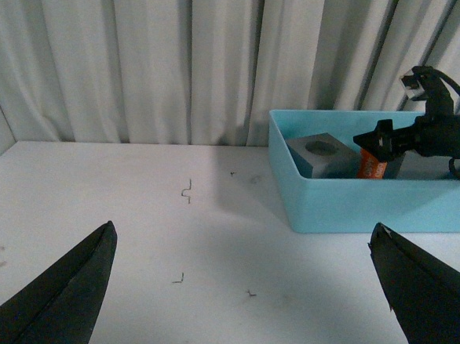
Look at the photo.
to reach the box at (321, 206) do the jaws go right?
yes
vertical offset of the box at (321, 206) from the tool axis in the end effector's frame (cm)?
down: 20.1 cm
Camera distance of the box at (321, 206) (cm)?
around 43.2 cm
